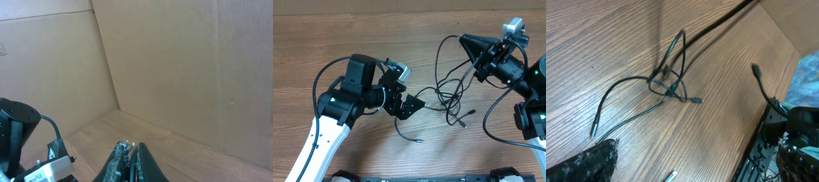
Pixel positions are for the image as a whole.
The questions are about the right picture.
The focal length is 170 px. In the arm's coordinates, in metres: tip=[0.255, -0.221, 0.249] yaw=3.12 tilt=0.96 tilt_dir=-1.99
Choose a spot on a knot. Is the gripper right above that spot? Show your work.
Knot: at (669, 86)
Where the gripper would land: (629, 156)
Gap right in the picture ≈ 0.065 m
Gap up in the picture ≈ 0.156 m
Picture right, in the arm's axes = (cos(yaw), sin(yaw)) = (cos(3.12), sin(3.12)) = (-1.000, 0.022)
Picture up, in the arm's axes = (-sin(yaw), cos(yaw)) = (-0.022, -1.000)
Move = gap right * picture right + gap up * picture up = 0.065 * (-1.000, 0.022) + 0.156 * (-0.022, -1.000) = (-0.068, -0.155) m
Goal = tip + move = (0.255, -0.221) + (-0.068, -0.155) = (0.187, -0.376) m
Length of the move = sqrt((-0.068)^2 + (-0.155)^2) = 0.169 m
Lined up (within 0.02 m)? 0.169 >= 0.02, so no
